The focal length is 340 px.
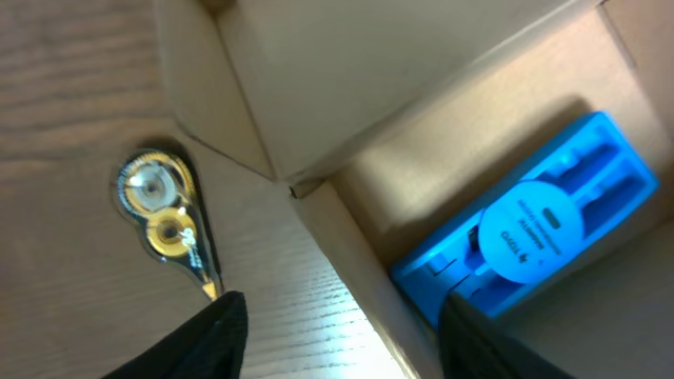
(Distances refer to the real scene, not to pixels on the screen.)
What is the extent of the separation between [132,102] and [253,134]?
77mm

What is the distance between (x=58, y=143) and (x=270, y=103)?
13.4 cm

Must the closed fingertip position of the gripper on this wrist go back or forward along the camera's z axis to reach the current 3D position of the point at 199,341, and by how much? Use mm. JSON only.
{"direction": "back", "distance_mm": 28}

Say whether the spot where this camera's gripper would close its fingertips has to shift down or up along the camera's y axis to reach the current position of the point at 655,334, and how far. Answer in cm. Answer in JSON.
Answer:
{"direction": "down", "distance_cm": 2.9}

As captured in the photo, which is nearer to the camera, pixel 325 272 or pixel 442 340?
pixel 442 340

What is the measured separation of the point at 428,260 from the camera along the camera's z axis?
0.183 metres

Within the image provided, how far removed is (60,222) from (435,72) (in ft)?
0.810

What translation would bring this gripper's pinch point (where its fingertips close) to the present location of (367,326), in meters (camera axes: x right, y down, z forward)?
(0.018, 0.051, 0.116)

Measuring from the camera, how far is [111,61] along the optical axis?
0.667 ft

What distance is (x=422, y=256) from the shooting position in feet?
0.601

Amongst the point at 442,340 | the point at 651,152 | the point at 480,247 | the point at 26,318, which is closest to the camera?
the point at 442,340

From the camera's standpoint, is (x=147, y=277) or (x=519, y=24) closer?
(x=519, y=24)

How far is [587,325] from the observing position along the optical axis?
165 millimetres

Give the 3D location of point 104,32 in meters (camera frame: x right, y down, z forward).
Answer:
(-0.140, -0.094, 0.202)

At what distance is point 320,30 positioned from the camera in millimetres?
198

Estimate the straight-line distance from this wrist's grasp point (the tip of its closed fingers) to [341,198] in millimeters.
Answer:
112

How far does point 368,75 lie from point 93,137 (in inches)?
6.73

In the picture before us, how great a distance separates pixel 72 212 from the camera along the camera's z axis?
212 mm

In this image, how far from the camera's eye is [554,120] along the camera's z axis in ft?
0.641

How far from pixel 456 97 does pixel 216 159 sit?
0.479ft

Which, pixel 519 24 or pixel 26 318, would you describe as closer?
pixel 519 24

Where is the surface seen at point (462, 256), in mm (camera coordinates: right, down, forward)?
(65, 35, 181)

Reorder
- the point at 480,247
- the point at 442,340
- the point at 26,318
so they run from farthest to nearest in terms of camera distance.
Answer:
1. the point at 26,318
2. the point at 480,247
3. the point at 442,340

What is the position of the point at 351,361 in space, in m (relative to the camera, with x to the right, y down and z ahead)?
(0.007, 0.108, 0.213)

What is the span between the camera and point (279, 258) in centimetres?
21.0

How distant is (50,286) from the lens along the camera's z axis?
0.708 feet

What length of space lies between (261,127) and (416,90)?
0.093m
